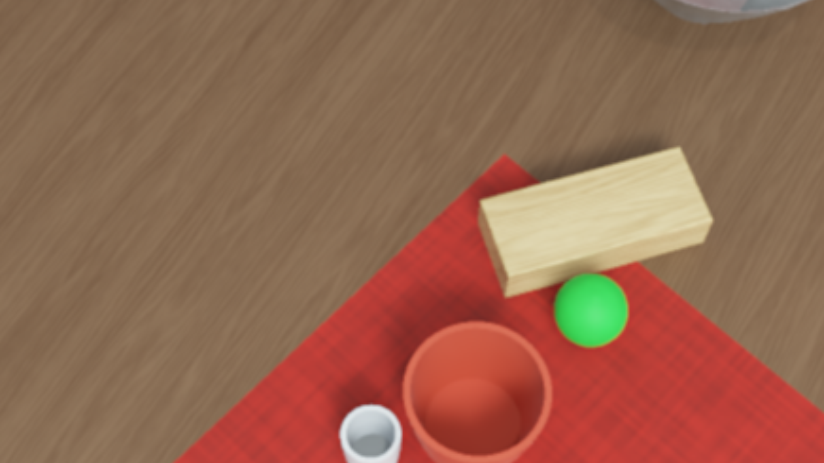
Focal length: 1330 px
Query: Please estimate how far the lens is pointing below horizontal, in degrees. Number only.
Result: 63
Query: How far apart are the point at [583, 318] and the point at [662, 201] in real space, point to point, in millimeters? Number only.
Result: 96
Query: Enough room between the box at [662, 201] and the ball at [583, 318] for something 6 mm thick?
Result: Yes.
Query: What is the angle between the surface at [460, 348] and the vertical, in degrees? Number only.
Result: 8
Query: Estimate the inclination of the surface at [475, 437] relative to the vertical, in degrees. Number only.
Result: 90
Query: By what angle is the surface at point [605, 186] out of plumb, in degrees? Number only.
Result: 90
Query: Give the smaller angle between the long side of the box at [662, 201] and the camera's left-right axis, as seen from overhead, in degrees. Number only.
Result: 17
